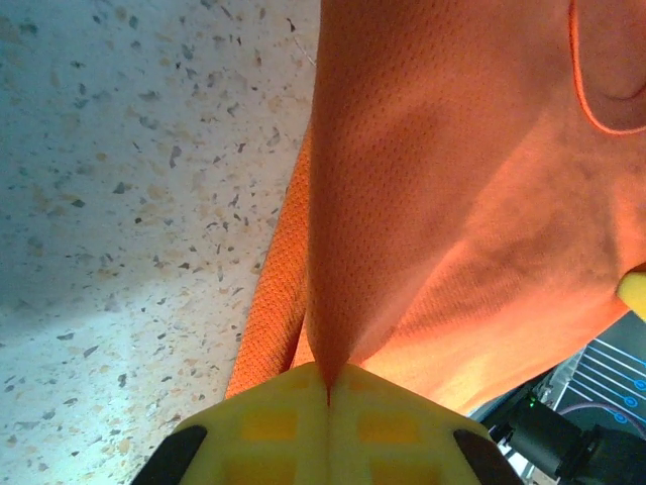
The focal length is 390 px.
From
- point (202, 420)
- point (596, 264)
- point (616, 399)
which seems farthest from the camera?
point (616, 399)

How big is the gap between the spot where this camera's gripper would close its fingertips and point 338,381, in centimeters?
1.5

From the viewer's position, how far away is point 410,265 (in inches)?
4.81

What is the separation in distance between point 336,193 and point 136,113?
4.7cm

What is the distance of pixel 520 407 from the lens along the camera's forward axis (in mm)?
435

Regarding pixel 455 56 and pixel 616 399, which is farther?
pixel 616 399

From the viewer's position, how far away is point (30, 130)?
0.071m

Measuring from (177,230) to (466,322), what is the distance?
4.94 inches

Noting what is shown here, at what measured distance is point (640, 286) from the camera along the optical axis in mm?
209

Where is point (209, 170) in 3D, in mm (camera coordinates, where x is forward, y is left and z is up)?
(97, 28, 18)

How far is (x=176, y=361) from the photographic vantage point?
11.4 cm

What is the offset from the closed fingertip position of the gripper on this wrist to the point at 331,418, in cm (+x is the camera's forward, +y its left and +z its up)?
(-2.7, 0.0, 0.5)

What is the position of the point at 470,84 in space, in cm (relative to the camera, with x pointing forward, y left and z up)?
(11.3, -4.3, 4.6)

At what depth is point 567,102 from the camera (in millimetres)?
149

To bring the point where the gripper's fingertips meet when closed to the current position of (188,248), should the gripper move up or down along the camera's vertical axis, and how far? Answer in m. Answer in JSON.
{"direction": "up", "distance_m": 0.033}

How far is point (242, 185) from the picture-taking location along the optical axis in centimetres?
10.5

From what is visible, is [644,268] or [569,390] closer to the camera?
[644,268]

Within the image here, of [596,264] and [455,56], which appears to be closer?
[455,56]

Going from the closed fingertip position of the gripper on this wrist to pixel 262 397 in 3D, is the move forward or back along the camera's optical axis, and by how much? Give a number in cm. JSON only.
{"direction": "back", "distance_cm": 2.0}

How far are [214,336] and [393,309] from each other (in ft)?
0.189

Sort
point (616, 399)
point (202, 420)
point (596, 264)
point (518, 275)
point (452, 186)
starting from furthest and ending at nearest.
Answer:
point (616, 399) → point (596, 264) → point (518, 275) → point (452, 186) → point (202, 420)

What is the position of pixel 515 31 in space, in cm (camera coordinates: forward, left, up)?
(11.7, -5.8, 6.3)

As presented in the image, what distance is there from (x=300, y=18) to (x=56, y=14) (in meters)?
0.053

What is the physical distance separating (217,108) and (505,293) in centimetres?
14.3

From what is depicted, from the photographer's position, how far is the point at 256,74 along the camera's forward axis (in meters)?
0.095

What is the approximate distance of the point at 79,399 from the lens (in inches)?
3.89

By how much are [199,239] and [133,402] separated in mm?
51
